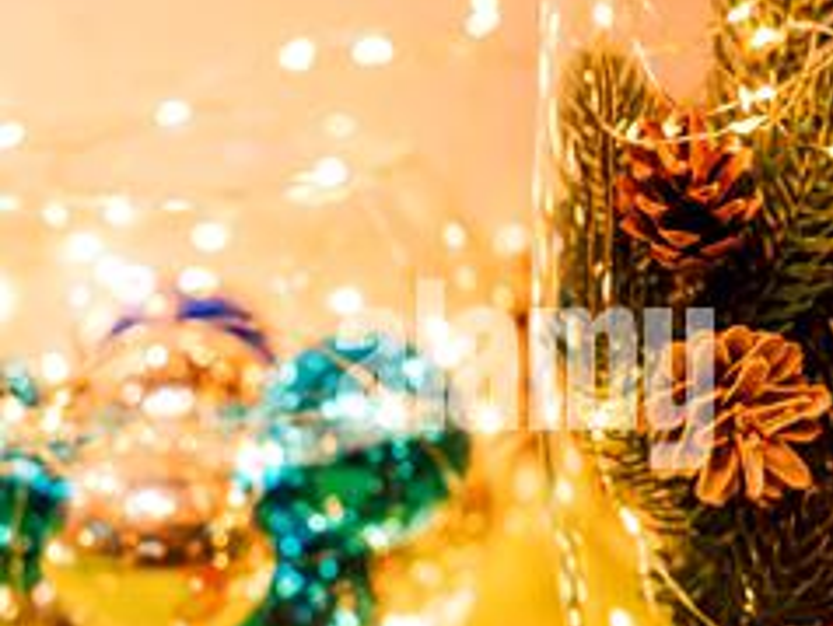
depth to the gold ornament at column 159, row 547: 38 inches
